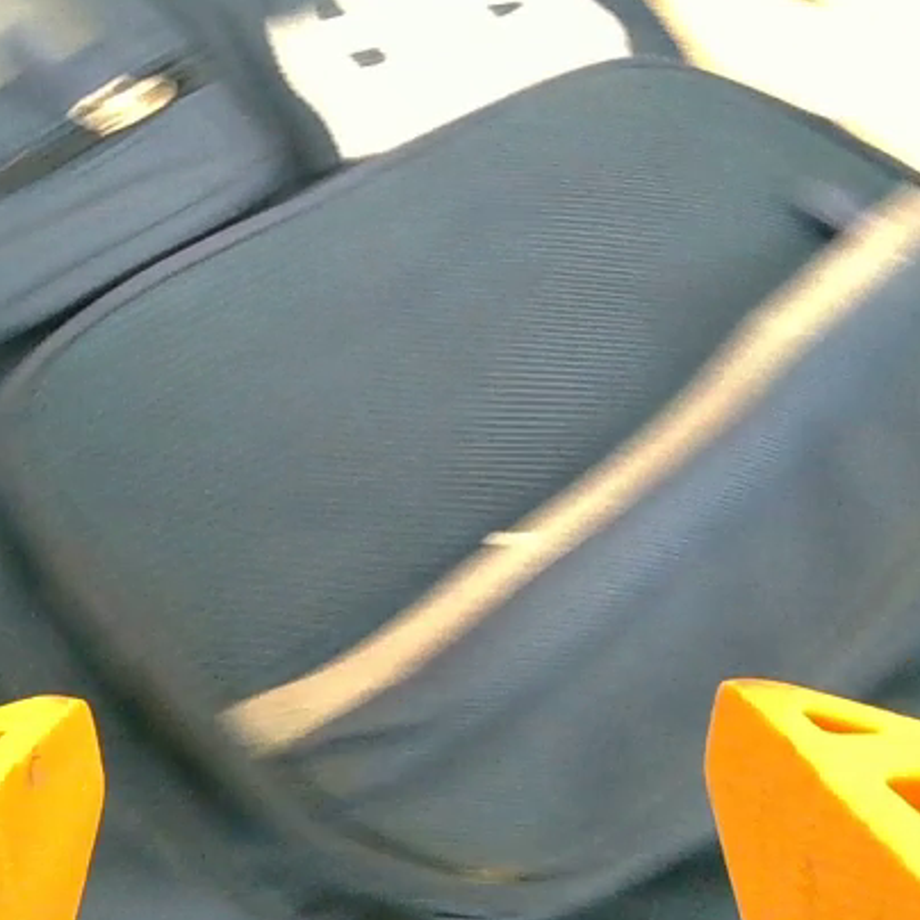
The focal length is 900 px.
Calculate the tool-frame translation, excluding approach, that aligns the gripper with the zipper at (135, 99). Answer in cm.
Go 7.1 centimeters to the left and 4.2 centimeters up.
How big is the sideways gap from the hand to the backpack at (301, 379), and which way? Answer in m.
That's 0.023 meters to the left.
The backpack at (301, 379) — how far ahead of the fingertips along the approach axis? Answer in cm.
11.4 centimeters in the pointing direction.
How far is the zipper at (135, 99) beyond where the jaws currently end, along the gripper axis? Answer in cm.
Around 17.6 centimeters forward.
